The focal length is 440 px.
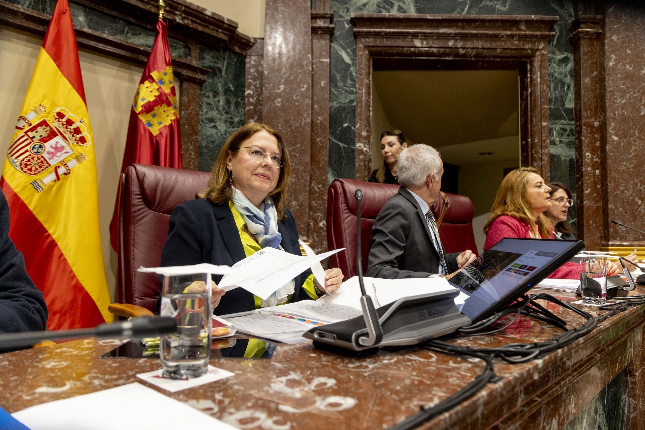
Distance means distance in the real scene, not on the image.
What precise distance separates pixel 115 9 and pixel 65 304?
1.69 meters

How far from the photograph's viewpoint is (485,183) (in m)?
9.64

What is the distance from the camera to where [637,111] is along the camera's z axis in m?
3.31

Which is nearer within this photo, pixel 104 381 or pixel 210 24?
pixel 104 381

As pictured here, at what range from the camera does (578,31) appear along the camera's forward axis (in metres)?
3.37

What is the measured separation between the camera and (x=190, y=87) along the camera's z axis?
296 cm

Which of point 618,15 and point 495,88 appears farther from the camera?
point 495,88

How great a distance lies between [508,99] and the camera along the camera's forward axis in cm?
582

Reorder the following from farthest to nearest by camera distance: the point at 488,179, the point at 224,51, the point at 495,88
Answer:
the point at 488,179
the point at 495,88
the point at 224,51

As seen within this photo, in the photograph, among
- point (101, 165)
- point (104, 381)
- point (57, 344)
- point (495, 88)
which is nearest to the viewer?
point (104, 381)

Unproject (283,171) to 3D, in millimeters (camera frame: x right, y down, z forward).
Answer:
(-154, -173, 1736)

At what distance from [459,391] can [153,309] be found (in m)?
1.21

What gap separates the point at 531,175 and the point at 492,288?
6.00ft

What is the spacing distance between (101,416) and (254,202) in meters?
1.19

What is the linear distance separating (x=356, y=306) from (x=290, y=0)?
2.89 metres

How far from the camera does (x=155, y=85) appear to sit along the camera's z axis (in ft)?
8.33

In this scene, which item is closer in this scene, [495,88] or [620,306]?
[620,306]

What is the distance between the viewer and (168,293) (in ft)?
1.84

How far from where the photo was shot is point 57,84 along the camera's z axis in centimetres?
219

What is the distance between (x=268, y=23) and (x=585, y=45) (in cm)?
243

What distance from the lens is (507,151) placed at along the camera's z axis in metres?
8.62

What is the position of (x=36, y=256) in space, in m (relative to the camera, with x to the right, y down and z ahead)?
(-1.34, 0.19, 2.06)

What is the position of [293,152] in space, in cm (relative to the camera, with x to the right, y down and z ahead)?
(-21, -45, 316)
